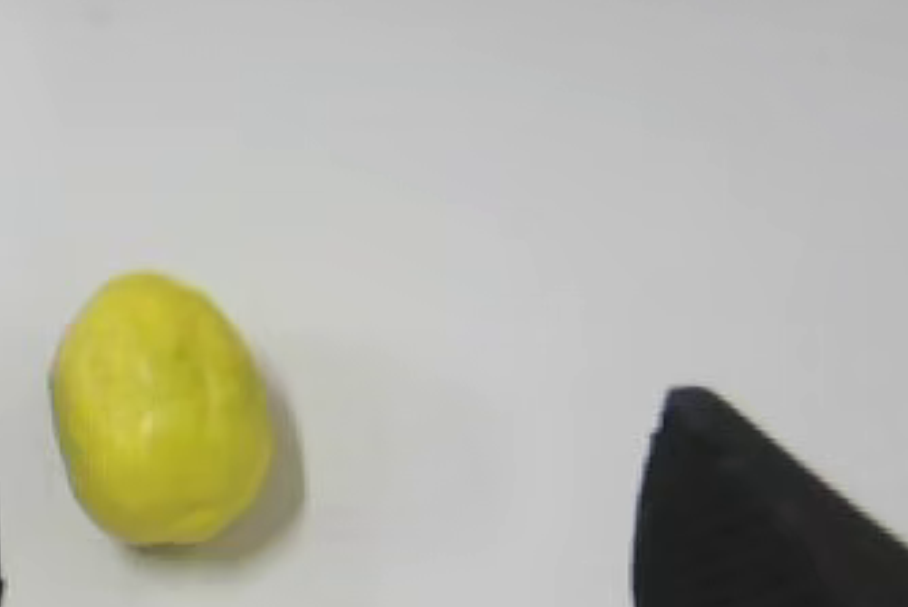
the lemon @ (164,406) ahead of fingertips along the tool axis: 8in
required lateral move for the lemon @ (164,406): Left
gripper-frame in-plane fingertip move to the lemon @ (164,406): Left by 1in, then down by 5in
